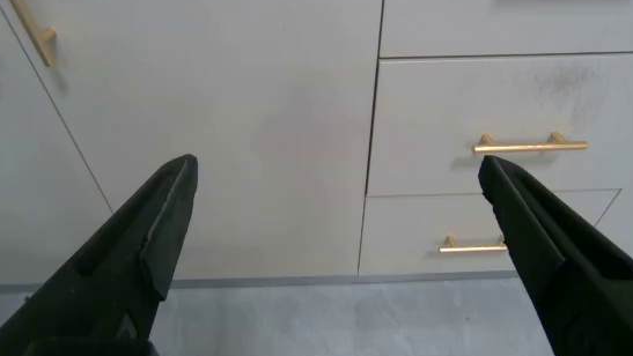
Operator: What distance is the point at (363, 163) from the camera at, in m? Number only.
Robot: 0.579
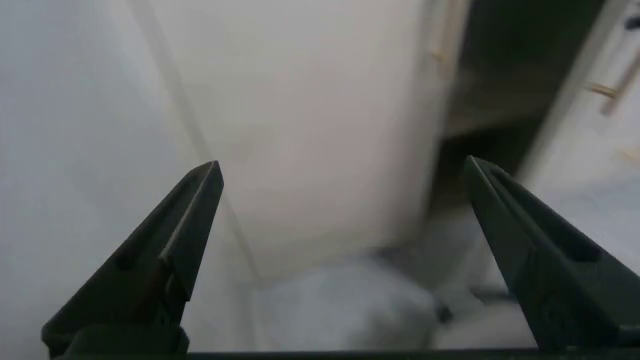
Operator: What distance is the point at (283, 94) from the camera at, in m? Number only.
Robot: 0.466
